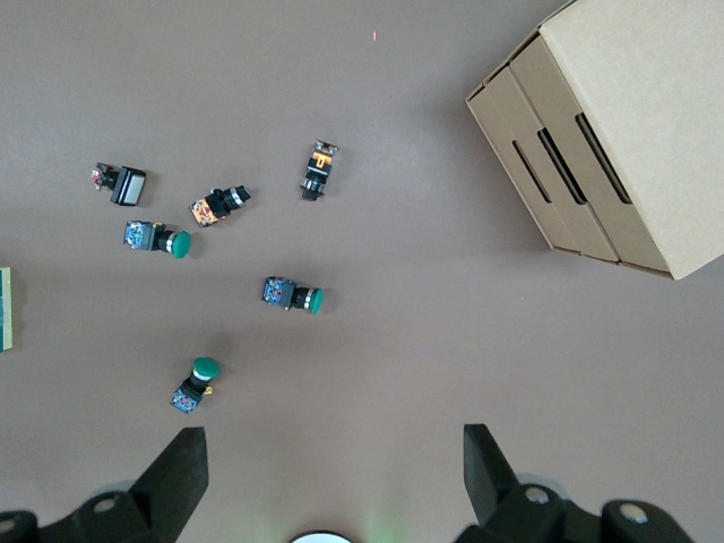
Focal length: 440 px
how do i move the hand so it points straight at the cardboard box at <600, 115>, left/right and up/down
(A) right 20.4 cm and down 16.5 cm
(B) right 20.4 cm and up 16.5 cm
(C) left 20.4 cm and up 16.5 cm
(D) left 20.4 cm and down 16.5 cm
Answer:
B
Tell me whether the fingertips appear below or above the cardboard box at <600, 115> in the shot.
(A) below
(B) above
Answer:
A
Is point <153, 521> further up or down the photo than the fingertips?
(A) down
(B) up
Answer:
A
